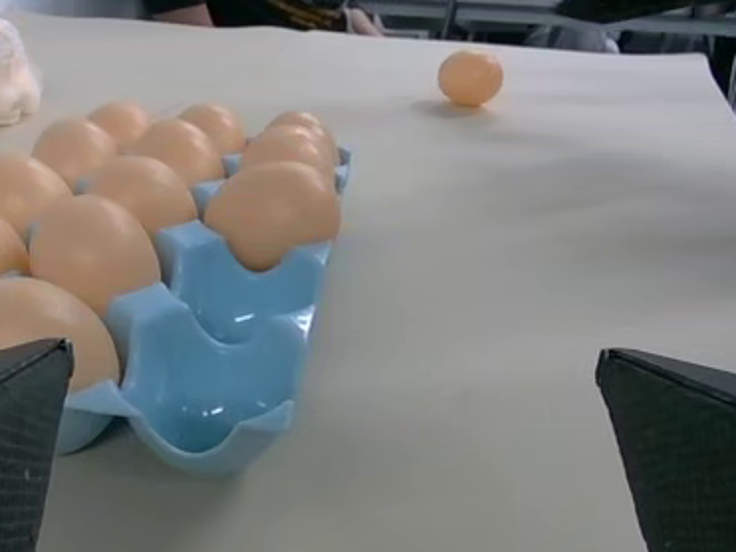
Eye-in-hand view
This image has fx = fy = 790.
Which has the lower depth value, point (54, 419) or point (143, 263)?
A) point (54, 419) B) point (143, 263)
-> A
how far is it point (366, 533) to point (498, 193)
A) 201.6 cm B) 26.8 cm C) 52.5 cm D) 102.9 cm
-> B
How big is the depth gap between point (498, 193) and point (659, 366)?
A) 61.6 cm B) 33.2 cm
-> B
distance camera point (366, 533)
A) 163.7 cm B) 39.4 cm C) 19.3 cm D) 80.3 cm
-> C
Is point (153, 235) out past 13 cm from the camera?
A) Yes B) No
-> A
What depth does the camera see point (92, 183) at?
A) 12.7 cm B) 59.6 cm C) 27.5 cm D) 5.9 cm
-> C
